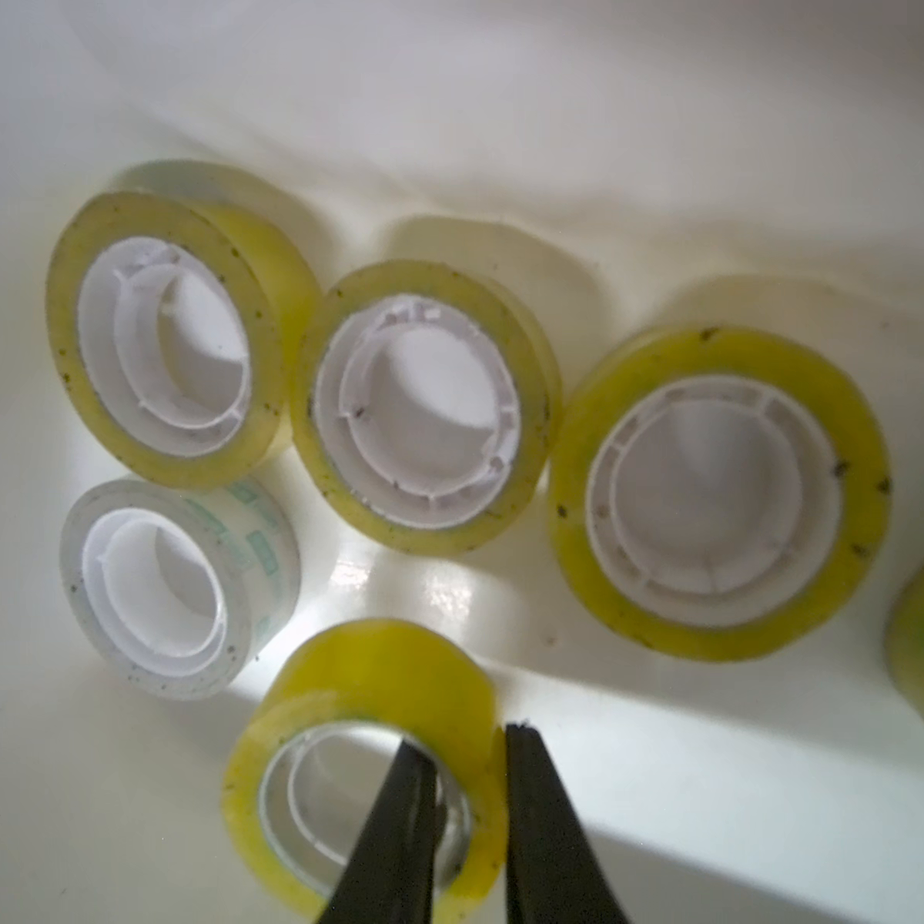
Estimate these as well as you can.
The breadth of the speckled yellow roll at (142, 242) is about 47 millimetres.
The speckled yellow roll at (142, 242) is at a depth of 91 millimetres.
